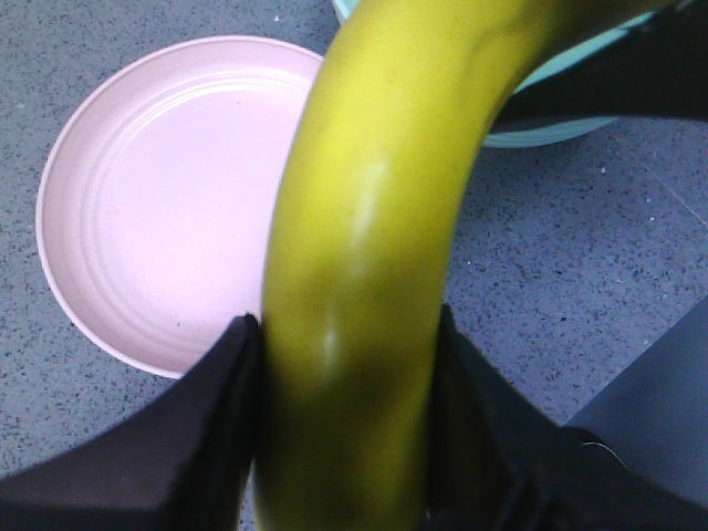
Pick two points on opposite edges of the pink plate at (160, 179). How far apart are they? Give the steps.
Physical size: about 18.6 cm
Edges: (122, 359), (200, 40)
Size in pixels = sqrt((200 - 122)^2 + (359 - 40)^2) = 328 px
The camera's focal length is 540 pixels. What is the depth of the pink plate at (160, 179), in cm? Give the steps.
Depth = focal length * physical size / size in pixels = 540 * 18.6 / 328 = 30.6 cm
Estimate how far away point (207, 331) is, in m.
0.289
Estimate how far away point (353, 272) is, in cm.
10.1
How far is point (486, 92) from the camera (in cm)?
11.0
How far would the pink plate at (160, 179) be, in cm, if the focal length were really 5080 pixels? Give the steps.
Depth = focal length * physical size / size in pixels = 5080 * 18.6 / 328 = 288.1 cm
